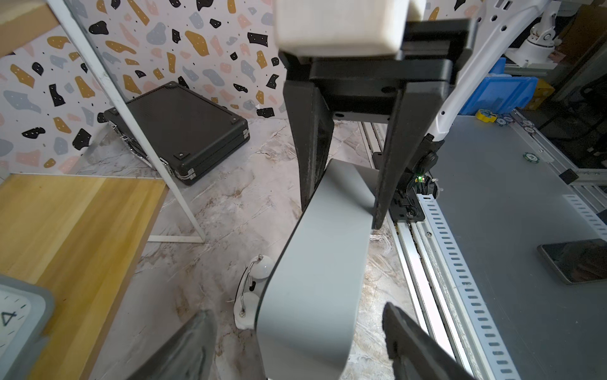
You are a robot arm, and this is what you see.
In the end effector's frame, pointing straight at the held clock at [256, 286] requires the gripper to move down.
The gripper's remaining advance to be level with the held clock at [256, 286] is 14 cm.
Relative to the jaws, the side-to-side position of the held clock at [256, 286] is 6 cm left.
